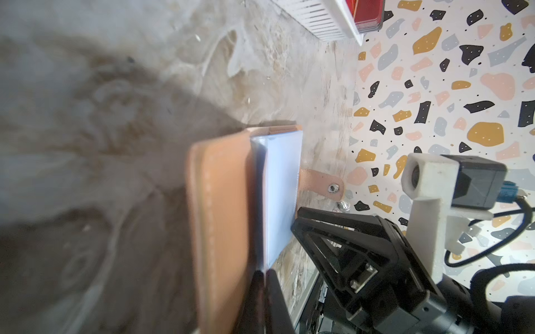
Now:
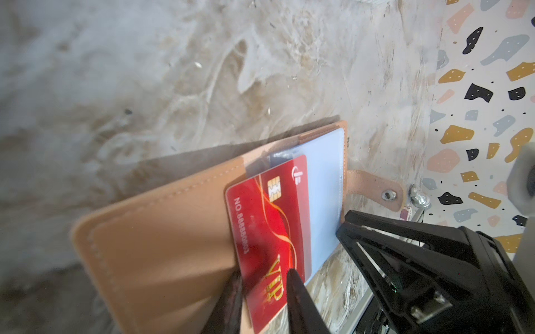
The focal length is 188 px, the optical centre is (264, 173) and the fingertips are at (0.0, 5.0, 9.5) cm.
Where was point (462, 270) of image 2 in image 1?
[381, 244]
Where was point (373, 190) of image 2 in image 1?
[320, 185]
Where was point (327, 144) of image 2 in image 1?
[290, 140]
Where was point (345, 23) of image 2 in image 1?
[302, 47]
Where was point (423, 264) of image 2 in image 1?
[358, 243]
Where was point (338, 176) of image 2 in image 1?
[296, 172]
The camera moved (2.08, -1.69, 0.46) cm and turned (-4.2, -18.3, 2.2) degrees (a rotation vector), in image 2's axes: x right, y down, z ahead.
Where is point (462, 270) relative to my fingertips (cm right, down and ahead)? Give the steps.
Match in image 1: (381, 244)
Lens distortion: small
Without the rotation = (381, 244) rotated by (4.2, 18.3, -2.2) degrees = (487, 241)
Parallax in y = 241 - 270 = -29 px
Pixels from centre = 241 - 173 = 68 px
Depth = (focal length · move down - pixels from centre · move ahead) / parallax = (188 · (-1.69) - 68 · 0.46) / (-29) = (-317.72 - 31.28) / (-29) = -349 / (-29) = 12.0 cm
Right of the camera ≈ 12.7 cm
Down from the camera ≈ 5.8 cm
Offset = (right, down, depth) - fingertips = (12.7, 5.8, 12.0) - (0.0, 5.0, 9.5) = (12.7, 0.8, 2.5) cm
Between the fingers? no
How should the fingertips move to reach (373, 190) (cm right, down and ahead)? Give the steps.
Match in image 1: (320, 185)
Lens distortion: small
Without the rotation = (320, 185) rotated by (4.2, 18.3, -2.2) degrees = (395, 168)
Parallax in x = 395 - 373 = 22 px
Pixels from centre = 395 - 264 = 131 px
Depth = (focal length · move right - pixels from centre · move ahead) / parallax = (188 · 2.08 - 131 · 0.46) / 22 = (391.04 - 60.26) / 22 = 330.78 / 22 = 15.0 cm
Right of the camera = (x - centre x) · depth / focal length = (373 - 264) · 15.0 / 188 = 8.7 cm
Down from the camera = (y - centre y) · depth / focal length = (190 - 173) · 15.0 / 188 = 1.4 cm
Offset = (right, down, depth) - fingertips = (8.7, 1.4, 15.0) - (0.0, 5.0, 9.5) = (8.7, -3.6, 5.5) cm
Between the fingers? no
